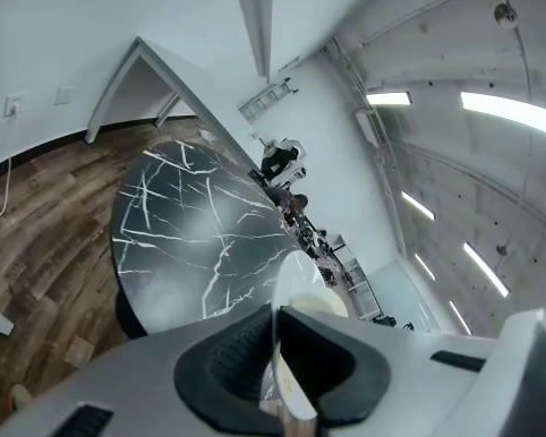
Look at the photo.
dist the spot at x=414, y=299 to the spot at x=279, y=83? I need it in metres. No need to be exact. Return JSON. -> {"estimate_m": 7.3}
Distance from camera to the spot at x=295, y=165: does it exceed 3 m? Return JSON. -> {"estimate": false}
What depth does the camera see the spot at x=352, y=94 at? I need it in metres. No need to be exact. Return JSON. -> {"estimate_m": 3.4}
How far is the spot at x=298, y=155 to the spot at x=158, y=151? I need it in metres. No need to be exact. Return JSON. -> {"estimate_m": 2.4}
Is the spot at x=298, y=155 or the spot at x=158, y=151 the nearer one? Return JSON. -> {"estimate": "spot at x=158, y=151"}
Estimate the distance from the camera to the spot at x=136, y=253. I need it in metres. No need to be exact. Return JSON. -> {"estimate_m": 0.2}
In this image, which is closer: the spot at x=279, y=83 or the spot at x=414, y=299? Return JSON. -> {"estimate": "spot at x=279, y=83"}
